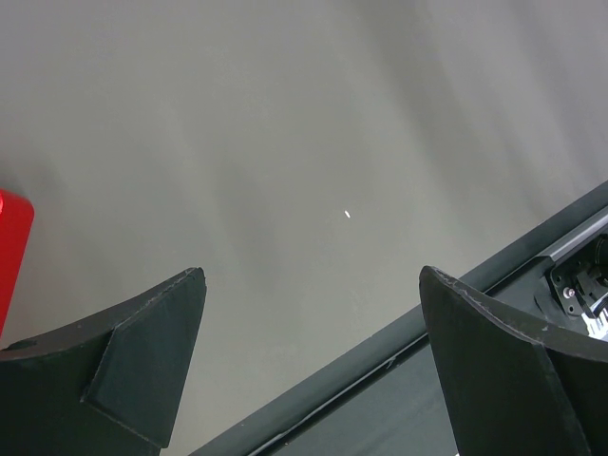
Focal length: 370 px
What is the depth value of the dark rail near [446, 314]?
11.8 cm.
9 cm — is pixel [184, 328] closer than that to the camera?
No.
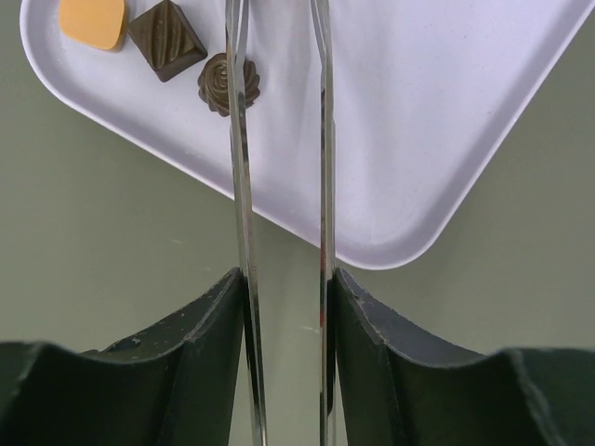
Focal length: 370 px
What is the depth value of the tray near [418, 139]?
18.8 cm.
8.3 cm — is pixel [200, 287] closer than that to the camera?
No.
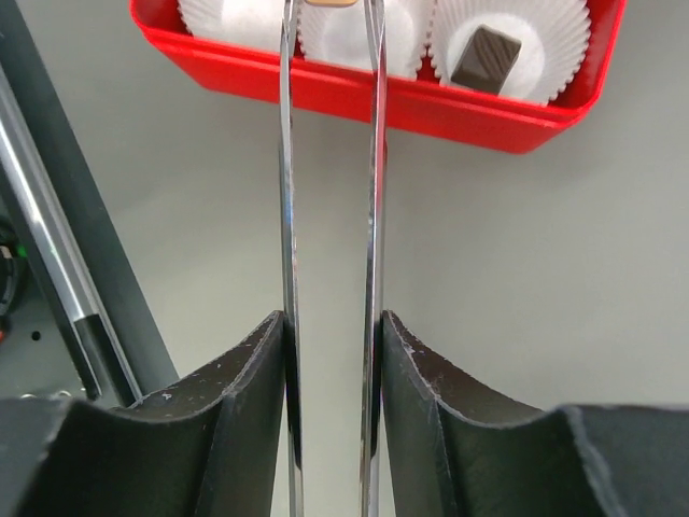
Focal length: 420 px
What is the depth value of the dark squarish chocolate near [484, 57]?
21.2 cm.
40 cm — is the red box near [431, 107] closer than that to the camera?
Yes.
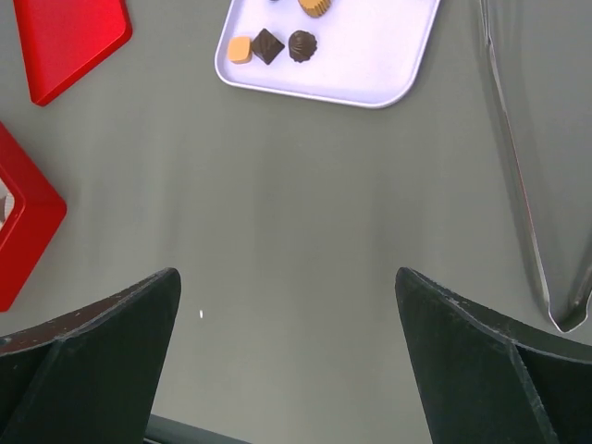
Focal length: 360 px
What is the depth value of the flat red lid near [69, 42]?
52.4 cm.
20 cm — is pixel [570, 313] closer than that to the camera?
No.
